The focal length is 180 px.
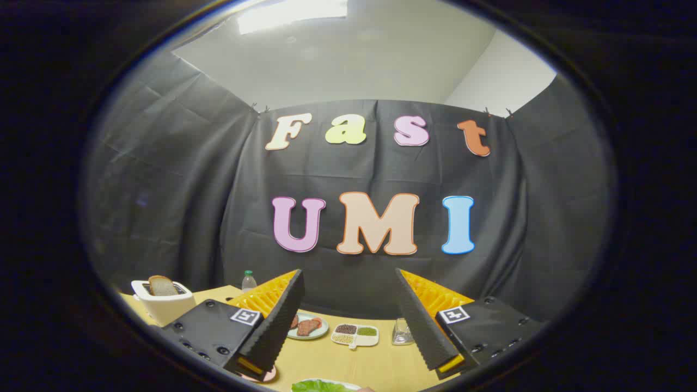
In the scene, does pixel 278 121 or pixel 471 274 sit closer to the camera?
pixel 471 274

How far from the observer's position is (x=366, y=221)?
72.9cm

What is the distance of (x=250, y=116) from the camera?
97.6cm

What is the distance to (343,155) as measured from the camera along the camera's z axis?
818mm

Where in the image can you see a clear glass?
(402, 332)

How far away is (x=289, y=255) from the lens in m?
0.764

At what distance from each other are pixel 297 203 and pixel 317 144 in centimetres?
36.7

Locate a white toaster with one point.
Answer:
(163, 305)

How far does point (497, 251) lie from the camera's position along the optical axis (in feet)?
1.856

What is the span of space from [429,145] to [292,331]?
1047mm

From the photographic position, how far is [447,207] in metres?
0.679

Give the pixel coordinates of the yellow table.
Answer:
[375,365]

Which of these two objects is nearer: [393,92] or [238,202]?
[238,202]

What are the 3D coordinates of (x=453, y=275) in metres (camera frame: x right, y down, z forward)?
(0.426, 0.348, 0.607)

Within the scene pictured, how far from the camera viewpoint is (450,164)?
0.714 m

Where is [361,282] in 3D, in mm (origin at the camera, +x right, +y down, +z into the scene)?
(39, 384, 687)

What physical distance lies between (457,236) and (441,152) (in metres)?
0.438

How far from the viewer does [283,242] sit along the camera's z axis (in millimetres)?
777

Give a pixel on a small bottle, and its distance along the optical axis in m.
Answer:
(249,280), 0.518 m

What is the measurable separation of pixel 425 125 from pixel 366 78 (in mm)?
1178

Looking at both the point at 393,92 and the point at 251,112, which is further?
the point at 393,92
